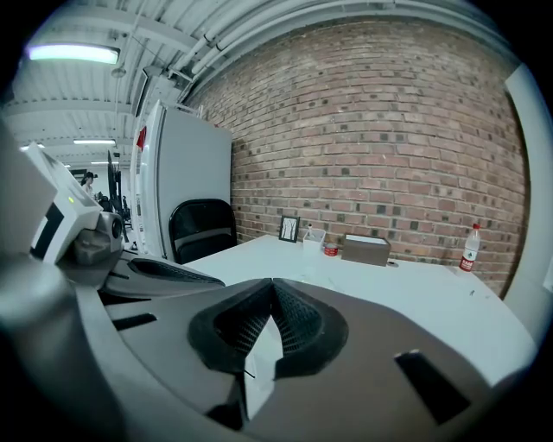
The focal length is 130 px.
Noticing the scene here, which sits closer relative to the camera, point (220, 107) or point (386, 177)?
point (386, 177)

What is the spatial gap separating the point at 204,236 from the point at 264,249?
1.320 ft

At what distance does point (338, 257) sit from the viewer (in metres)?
0.549

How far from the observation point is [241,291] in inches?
3.09

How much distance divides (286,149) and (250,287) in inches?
31.44

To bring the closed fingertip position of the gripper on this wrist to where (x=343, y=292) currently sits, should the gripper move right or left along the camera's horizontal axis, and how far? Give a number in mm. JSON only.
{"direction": "right", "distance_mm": 209}

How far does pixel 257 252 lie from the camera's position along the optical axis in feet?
1.993

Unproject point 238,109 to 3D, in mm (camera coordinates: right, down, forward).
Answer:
(-314, -917, 893)

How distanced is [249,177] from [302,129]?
477mm

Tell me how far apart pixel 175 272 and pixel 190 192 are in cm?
71.4

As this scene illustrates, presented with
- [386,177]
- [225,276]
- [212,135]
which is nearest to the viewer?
[225,276]

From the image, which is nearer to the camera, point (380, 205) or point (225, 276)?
point (225, 276)

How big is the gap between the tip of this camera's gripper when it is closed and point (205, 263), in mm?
474

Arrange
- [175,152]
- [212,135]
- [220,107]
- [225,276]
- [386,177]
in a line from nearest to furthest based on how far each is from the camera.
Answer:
[225,276]
[386,177]
[175,152]
[212,135]
[220,107]

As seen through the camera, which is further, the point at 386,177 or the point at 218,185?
the point at 218,185

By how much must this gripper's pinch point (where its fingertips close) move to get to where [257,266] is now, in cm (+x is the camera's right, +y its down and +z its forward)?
(-6.0, 13.7, 37.9)

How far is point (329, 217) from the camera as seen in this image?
2.158ft

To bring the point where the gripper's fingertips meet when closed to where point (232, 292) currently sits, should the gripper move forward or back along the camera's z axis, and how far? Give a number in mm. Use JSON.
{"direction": "back", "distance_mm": 31}

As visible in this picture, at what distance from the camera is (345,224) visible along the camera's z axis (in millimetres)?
620

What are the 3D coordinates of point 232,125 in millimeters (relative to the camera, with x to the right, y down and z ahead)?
(-368, -785, 947)

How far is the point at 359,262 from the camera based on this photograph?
1.604ft

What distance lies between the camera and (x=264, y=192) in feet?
2.806

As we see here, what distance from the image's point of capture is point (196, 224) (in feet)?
2.214

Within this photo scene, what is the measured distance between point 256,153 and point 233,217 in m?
0.480

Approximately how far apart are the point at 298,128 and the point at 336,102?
263mm

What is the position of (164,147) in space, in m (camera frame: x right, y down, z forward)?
(-0.565, -0.360, 0.498)

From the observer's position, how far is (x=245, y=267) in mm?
473
